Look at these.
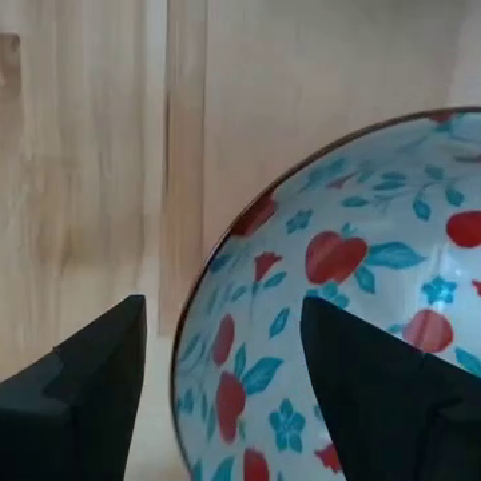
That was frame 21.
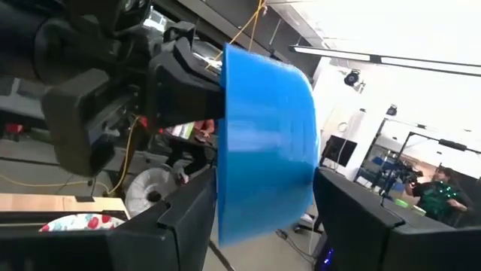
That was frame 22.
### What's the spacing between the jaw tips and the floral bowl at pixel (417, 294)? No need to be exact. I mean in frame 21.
About 3 inches.

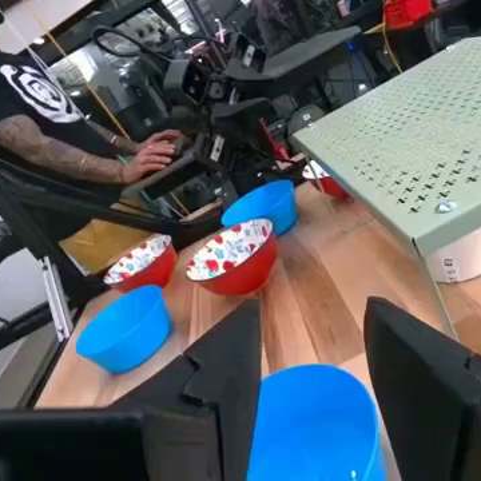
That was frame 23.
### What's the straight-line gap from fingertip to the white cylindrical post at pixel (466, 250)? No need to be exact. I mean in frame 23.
About 11 inches.

